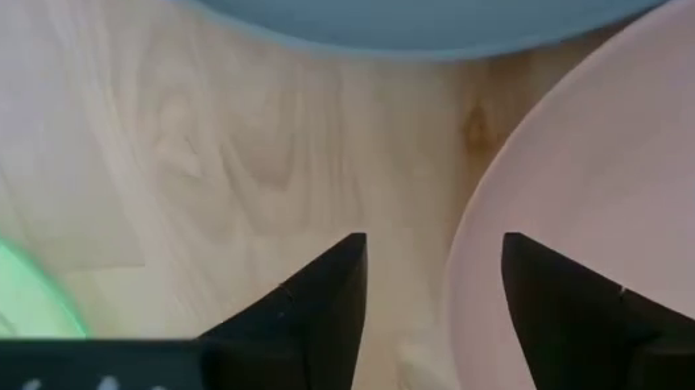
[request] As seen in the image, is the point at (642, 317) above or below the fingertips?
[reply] below
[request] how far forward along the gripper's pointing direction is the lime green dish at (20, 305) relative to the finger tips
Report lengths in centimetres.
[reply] approx. 5.7 centimetres
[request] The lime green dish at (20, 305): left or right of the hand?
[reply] left
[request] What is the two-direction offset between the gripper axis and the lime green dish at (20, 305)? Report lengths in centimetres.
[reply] left by 17.3 centimetres and down by 5.6 centimetres
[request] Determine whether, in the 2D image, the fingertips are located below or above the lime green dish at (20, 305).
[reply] above
